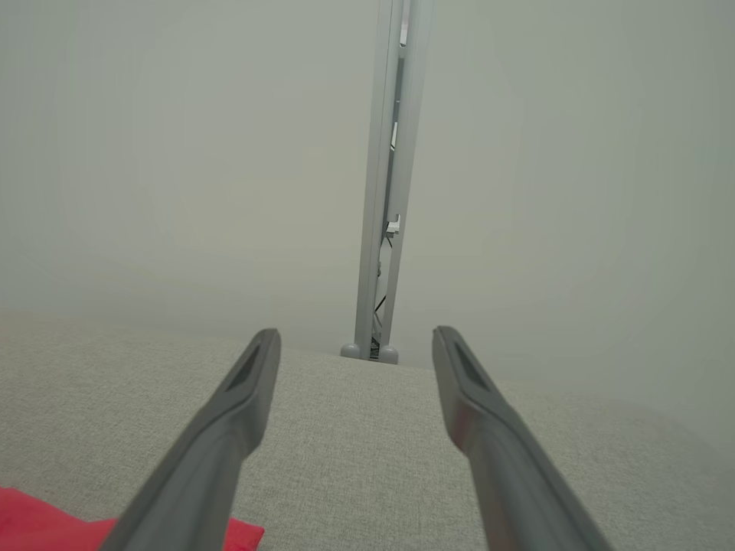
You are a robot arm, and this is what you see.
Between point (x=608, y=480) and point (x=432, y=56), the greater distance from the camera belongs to point (x=432, y=56).
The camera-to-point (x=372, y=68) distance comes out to 595 millimetres.
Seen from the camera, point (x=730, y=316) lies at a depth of 641 millimetres.
